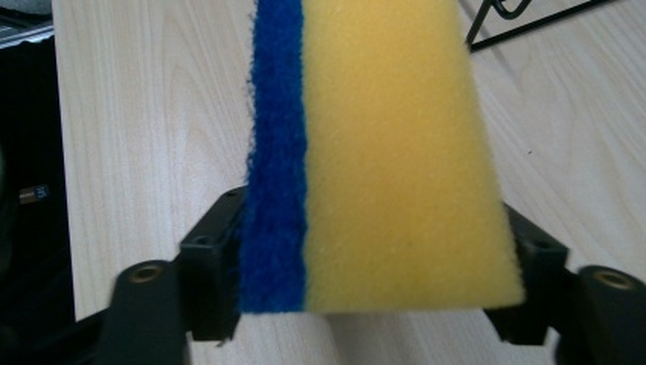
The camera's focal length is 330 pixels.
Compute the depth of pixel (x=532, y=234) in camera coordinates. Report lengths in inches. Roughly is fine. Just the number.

3

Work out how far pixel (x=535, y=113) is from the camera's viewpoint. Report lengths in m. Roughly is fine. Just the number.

0.17

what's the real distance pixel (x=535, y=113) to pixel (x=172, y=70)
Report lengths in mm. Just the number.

198

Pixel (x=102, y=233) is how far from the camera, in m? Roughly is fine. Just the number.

0.16

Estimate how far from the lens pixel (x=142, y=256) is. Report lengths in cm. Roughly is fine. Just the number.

15

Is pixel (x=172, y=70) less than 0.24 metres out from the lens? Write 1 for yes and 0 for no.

1

